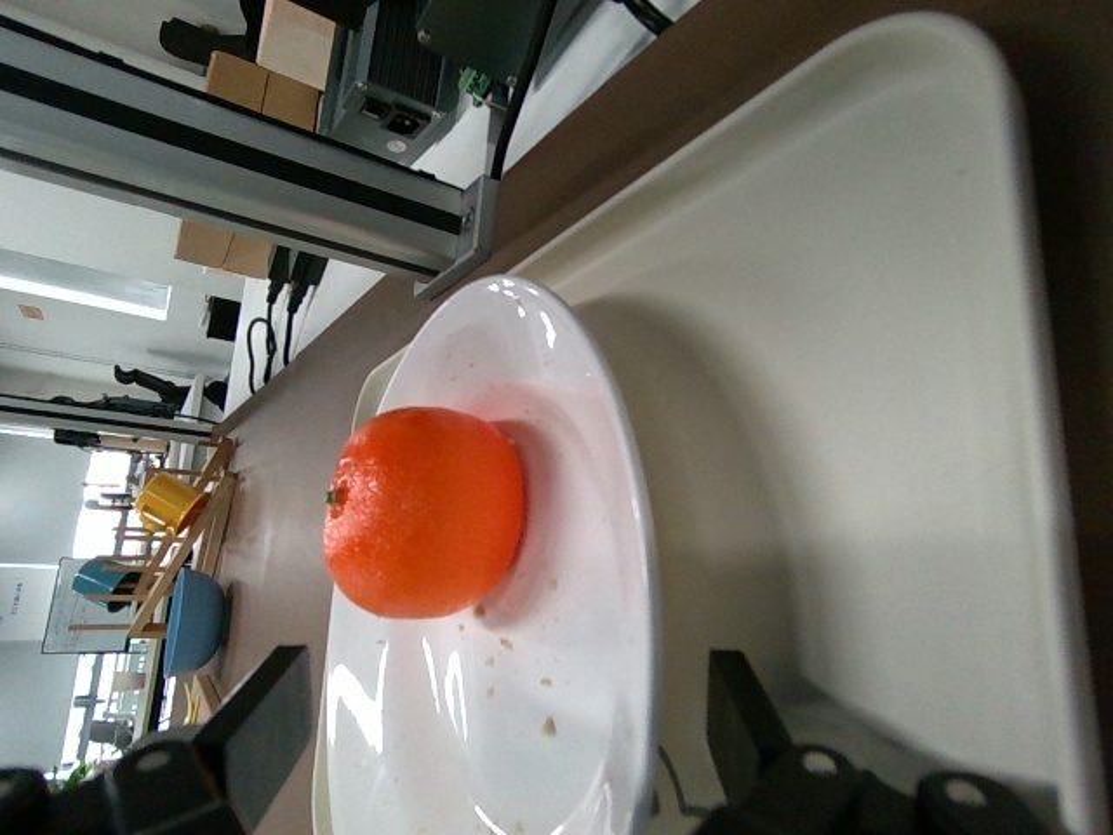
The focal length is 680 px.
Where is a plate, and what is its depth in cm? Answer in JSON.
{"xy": [496, 717], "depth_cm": 23.1}
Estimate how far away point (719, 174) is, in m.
0.181
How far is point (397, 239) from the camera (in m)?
0.315
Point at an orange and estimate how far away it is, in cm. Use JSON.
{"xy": [426, 496], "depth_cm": 20.7}
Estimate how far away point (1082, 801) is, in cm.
9.8
